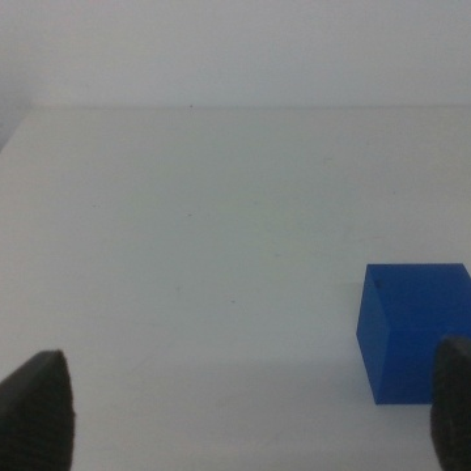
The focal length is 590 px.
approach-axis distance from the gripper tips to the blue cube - 13.3 centimetres.
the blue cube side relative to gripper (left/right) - Right.
